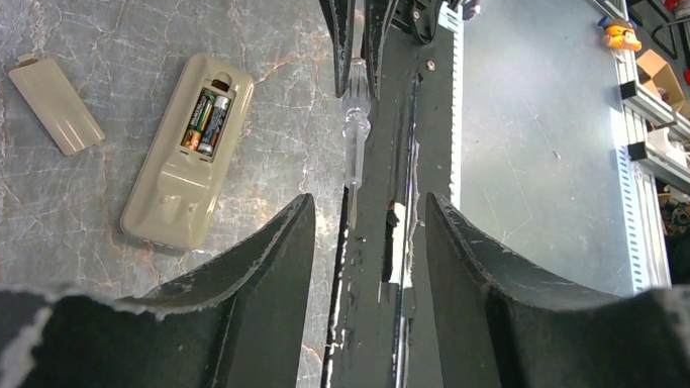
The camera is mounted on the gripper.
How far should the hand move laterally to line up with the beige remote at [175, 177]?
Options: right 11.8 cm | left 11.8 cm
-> left 11.8 cm
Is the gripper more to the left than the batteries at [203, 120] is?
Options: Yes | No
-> No
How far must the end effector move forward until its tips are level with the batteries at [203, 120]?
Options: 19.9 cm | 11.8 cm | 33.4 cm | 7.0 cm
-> 11.8 cm
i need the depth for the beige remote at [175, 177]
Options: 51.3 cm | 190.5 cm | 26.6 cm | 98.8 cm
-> 26.6 cm
